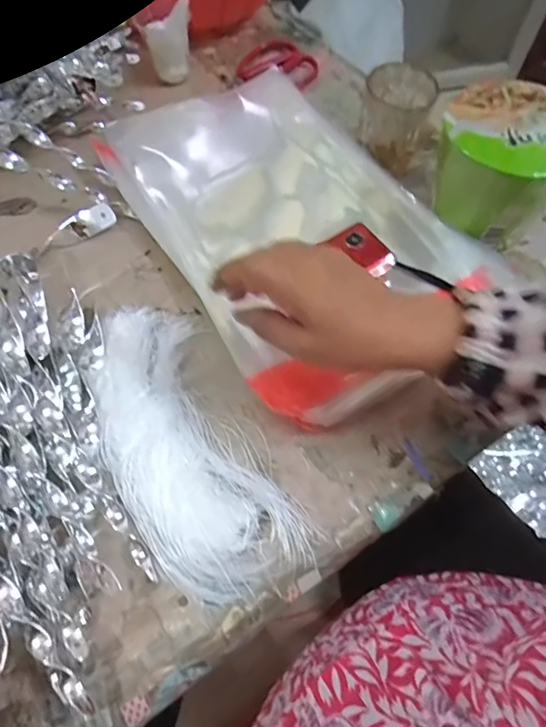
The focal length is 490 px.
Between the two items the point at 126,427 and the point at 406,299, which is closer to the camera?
the point at 406,299

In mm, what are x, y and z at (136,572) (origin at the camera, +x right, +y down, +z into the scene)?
(-99, 152, 356)

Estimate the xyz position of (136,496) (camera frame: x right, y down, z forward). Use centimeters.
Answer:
(-10.4, 10.2, 37.5)

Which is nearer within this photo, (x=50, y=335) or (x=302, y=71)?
(x=50, y=335)

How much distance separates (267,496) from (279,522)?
2.2 centimetres

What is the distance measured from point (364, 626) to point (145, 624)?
0.507 feet

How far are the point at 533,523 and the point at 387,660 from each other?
1.893 feet

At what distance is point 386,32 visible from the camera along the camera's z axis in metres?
1.189

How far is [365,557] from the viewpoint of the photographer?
517 millimetres

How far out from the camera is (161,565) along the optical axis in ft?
1.170

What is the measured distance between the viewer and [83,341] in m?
0.434

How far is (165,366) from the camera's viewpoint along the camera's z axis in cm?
43.1

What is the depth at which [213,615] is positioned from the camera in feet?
1.124

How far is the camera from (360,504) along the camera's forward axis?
37.8cm

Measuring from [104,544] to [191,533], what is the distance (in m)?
0.067

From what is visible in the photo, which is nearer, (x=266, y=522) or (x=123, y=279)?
(x=266, y=522)

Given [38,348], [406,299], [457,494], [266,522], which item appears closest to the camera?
[406,299]

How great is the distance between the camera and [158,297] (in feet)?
1.561

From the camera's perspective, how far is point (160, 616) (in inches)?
13.48

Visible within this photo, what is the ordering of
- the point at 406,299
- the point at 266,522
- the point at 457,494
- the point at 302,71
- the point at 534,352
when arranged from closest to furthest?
the point at 534,352, the point at 406,299, the point at 266,522, the point at 457,494, the point at 302,71

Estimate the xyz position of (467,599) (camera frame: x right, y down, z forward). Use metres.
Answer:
(0.129, 0.157, 0.325)

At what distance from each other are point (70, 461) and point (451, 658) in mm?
287

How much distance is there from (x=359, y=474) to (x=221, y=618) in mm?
146
